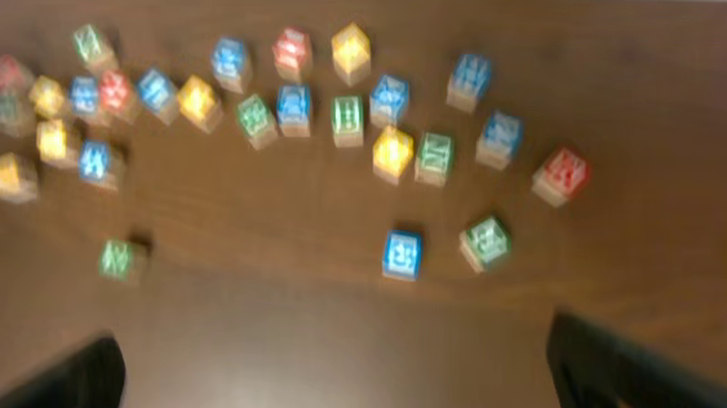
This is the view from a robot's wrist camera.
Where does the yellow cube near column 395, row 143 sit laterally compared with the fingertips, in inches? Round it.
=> Maybe 3in to the right.
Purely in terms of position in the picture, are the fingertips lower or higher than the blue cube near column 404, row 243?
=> In the picture, the fingertips appear lower than the blue cube near column 404, row 243.
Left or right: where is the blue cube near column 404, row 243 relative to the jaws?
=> For the blue cube near column 404, row 243, it's right.
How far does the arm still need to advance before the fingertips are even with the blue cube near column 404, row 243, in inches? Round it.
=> 10in or so.
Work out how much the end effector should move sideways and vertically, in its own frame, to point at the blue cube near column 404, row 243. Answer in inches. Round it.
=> The gripper should go 3in to the right and 5in down.
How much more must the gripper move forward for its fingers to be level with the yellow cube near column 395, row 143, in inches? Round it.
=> About 12in along the axis.
